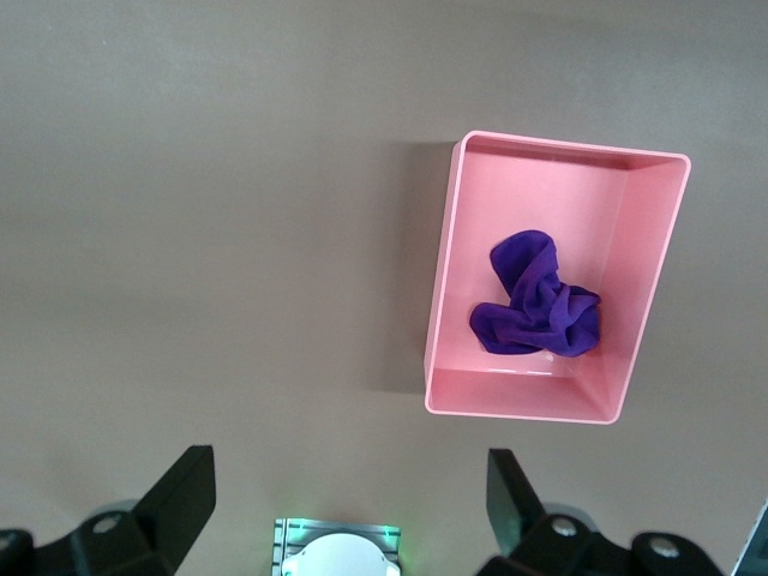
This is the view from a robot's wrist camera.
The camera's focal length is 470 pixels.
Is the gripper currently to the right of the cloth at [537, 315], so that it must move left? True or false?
False
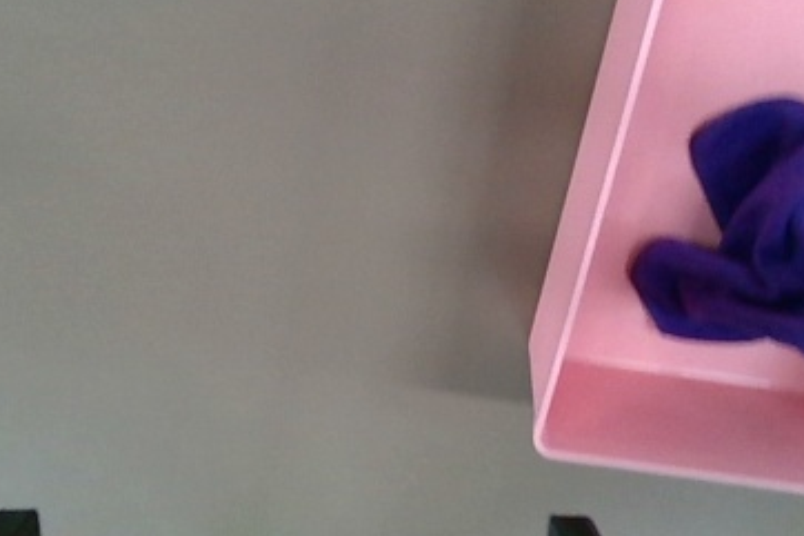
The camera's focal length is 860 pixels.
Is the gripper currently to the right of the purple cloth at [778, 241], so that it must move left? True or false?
False
